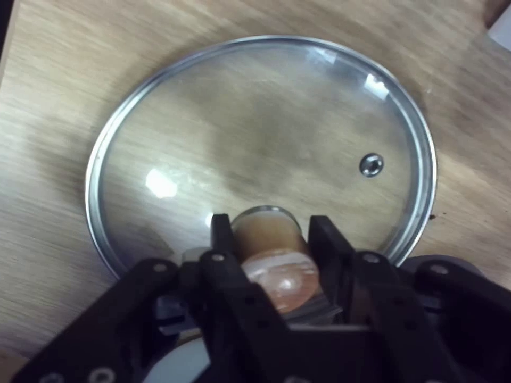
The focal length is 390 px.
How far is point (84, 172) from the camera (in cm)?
20.3
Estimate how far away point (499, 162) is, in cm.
20.9
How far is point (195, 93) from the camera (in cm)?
18.3
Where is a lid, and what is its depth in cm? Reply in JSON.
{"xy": [274, 121], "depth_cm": 19.3}
